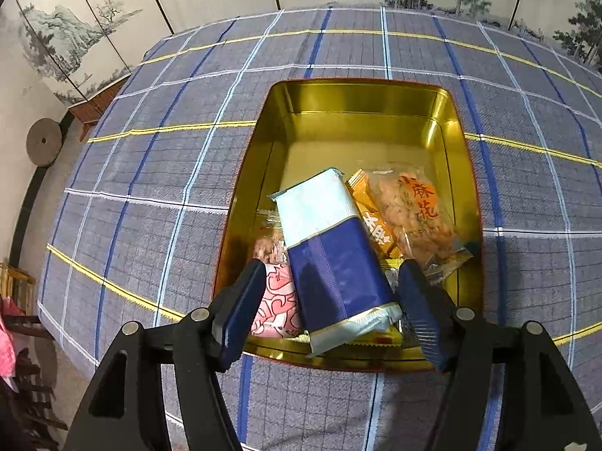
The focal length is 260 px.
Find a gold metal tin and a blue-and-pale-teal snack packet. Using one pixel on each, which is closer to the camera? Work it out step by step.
Gold metal tin: at (362, 98), depth ~ 24.5 cm
Blue-and-pale-teal snack packet: at (333, 248), depth ~ 15.6 cm
Comparison: 15.6 < 24.5
Closer to the camera: blue-and-pale-teal snack packet
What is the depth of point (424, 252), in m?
0.146
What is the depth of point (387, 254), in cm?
16.3
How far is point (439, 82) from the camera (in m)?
0.287
